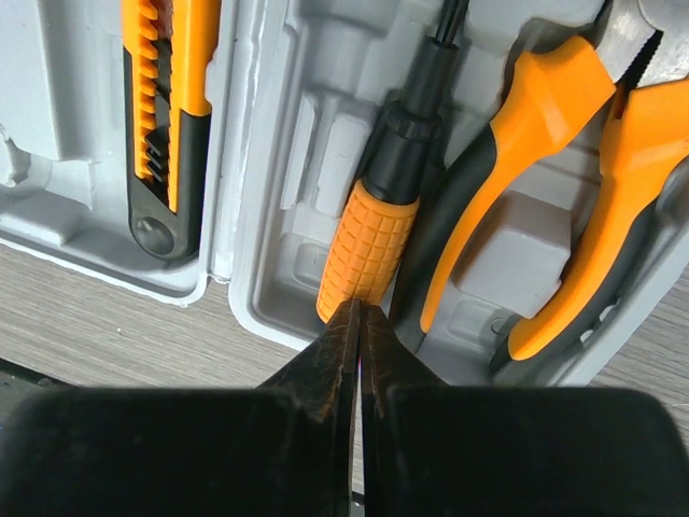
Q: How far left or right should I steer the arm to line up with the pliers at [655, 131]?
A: right by 2.7 in
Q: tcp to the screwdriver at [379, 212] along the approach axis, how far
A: approx. 0.4 in
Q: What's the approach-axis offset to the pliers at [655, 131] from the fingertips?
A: approx. 0.3 in
